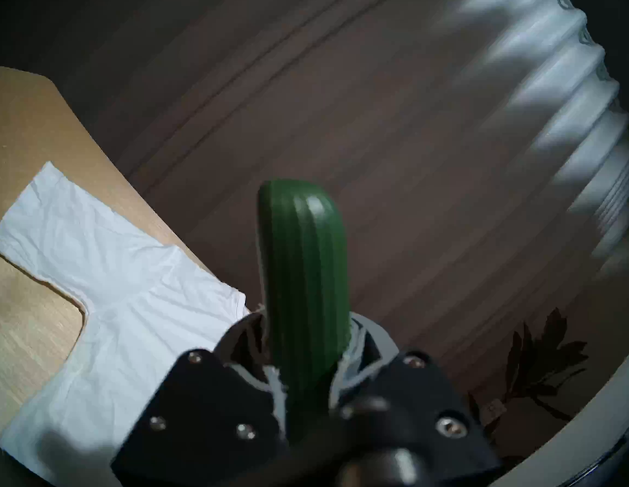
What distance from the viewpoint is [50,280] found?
18.7 cm

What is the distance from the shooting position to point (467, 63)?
946mm

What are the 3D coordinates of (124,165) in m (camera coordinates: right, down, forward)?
(-0.705, -0.287, 0.891)

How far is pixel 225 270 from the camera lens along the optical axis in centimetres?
106.5

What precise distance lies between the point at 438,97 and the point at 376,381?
1189 mm

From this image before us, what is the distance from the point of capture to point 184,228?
3.268 ft

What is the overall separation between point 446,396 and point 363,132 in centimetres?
103.0

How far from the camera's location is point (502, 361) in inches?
52.04

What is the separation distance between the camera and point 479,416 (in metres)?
1.07

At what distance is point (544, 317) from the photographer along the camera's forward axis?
1.28 meters

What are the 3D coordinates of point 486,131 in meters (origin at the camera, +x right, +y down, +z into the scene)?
(0.730, -0.472, 1.026)

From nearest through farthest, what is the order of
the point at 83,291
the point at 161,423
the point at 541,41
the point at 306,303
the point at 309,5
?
the point at 161,423, the point at 306,303, the point at 83,291, the point at 309,5, the point at 541,41

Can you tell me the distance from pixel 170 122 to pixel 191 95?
0.397 ft

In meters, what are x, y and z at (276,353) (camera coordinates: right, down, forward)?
(-0.012, 0.036, 0.086)

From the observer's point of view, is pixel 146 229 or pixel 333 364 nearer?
pixel 333 364

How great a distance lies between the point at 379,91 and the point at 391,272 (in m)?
0.72

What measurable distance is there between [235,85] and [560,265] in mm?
1741

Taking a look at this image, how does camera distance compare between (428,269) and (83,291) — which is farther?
(428,269)

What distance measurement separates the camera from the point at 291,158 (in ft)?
3.19

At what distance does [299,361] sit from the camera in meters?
0.09

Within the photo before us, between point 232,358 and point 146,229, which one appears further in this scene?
point 146,229

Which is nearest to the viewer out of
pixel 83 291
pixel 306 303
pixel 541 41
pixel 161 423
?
pixel 161 423

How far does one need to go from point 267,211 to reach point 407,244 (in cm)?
110.4
